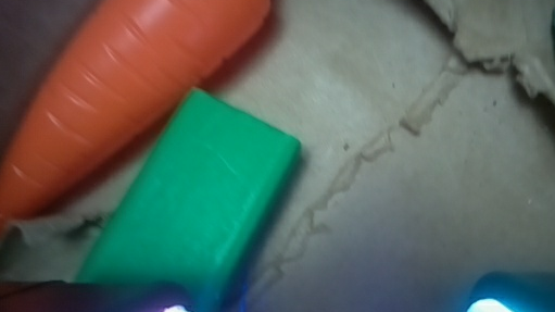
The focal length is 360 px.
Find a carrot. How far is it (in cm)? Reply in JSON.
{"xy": [190, 0], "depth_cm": 7.4}
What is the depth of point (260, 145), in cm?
8.1
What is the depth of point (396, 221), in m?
0.093
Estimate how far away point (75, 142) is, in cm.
7.7
